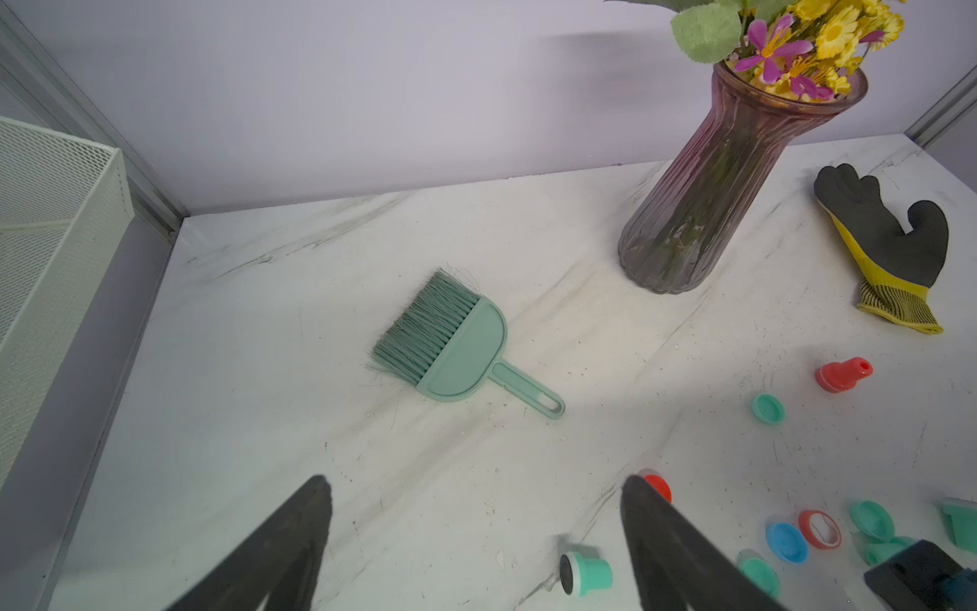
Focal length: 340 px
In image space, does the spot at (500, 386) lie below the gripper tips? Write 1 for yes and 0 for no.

0

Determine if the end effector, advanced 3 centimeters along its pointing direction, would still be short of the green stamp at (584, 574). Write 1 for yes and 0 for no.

1

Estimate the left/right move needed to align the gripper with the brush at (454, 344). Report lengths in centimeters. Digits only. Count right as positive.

-2.7

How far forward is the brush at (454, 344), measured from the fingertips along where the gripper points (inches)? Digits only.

9.4

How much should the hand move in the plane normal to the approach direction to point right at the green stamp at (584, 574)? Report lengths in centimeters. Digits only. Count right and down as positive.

7.6, 19.3

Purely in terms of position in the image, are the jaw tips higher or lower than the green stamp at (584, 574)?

higher

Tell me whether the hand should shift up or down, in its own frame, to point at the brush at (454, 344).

down

